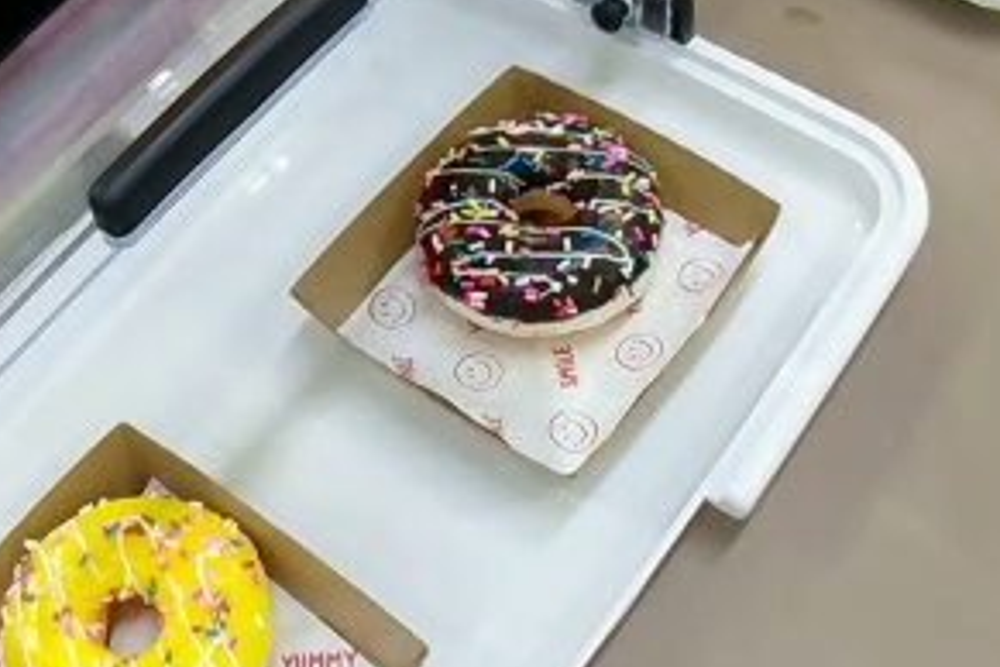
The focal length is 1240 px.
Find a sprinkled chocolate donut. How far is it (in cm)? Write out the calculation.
Pixel: (541, 218)
Edges: (417, 223), (661, 223)
Apparent size = 661 - 417 = 244 px
Real size: about 9.1 cm
Distance from the camera = focal length * real size / apparent size = 1240 * 9.1 / 244 = 46.2 cm
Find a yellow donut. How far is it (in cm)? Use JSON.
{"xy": [159, 551], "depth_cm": 40.9}
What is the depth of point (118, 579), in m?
0.408
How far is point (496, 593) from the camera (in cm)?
42.1
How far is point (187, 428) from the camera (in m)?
0.464
